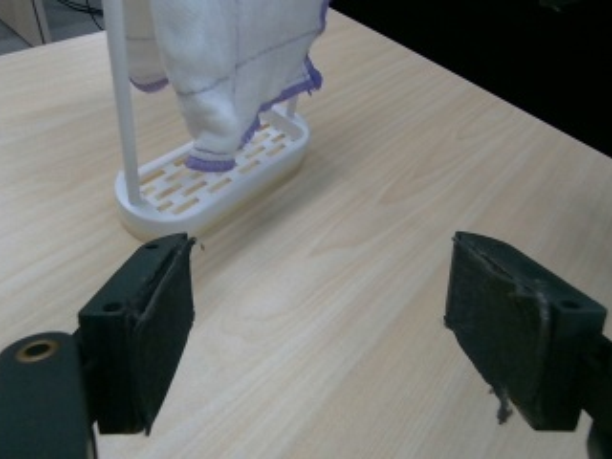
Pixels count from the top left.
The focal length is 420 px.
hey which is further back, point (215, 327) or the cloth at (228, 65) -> Point (215, 327) is the farther one.
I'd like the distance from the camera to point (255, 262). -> It's roughly 10.8 inches from the lens.
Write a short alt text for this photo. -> Gripper facing a towel on a white rack
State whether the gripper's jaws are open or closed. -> The gripper's jaws are open, with nothing held between them.
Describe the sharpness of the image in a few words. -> Slightly soft and grainy
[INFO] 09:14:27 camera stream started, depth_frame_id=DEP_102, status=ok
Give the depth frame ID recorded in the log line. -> DEP_102
